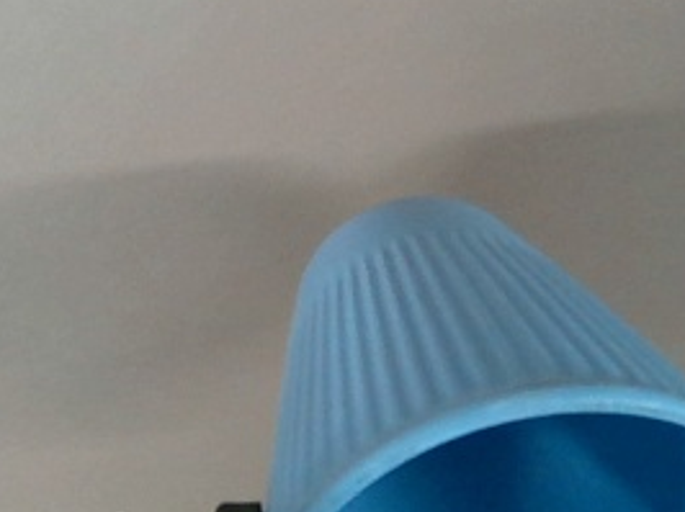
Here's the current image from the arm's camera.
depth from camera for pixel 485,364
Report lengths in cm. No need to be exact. 13 cm
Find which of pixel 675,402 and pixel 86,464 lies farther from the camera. pixel 86,464
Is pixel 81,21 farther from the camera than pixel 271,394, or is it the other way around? pixel 271,394
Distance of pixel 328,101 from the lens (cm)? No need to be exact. 28 cm
